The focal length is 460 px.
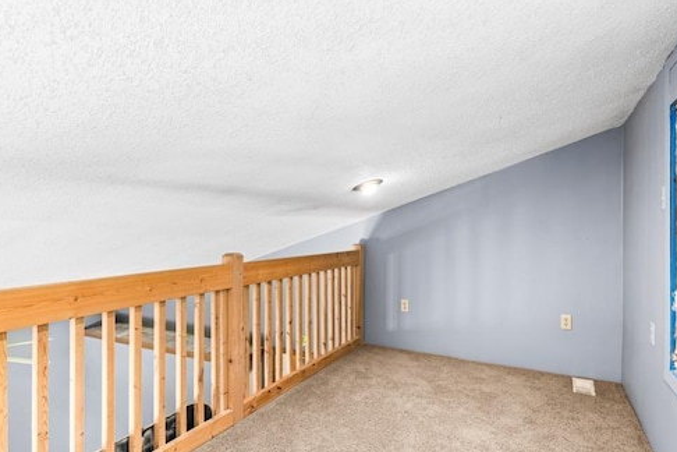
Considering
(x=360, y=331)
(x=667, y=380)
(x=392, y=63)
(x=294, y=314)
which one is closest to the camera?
(x=392, y=63)

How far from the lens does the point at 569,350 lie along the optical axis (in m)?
3.24

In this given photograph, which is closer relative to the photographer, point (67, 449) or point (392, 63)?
point (392, 63)

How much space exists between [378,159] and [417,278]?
157 centimetres

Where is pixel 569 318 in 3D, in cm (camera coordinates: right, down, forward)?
(163, 65, 324)

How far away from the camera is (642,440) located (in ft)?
7.35

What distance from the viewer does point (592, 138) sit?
316 centimetres

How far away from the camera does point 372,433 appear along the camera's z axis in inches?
91.5

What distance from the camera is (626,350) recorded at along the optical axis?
2926mm

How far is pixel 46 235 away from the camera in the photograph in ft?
7.39

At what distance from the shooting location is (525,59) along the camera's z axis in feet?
5.45

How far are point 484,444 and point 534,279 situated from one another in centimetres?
149

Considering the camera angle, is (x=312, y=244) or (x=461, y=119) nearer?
(x=461, y=119)

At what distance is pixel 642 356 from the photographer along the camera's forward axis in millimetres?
2432

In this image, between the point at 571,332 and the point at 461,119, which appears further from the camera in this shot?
the point at 571,332

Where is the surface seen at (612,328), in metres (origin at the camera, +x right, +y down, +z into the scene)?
(1.86, 0.69, 3.12)

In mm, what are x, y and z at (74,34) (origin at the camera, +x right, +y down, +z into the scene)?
(-585, -425, 1012)

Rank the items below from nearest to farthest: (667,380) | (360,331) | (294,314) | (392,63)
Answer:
(392,63)
(667,380)
(294,314)
(360,331)

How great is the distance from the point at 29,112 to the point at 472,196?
117 inches

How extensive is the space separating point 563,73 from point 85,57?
1734 millimetres

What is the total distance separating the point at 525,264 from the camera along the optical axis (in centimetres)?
337

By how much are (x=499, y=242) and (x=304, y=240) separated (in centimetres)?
174

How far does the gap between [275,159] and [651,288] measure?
1930 mm
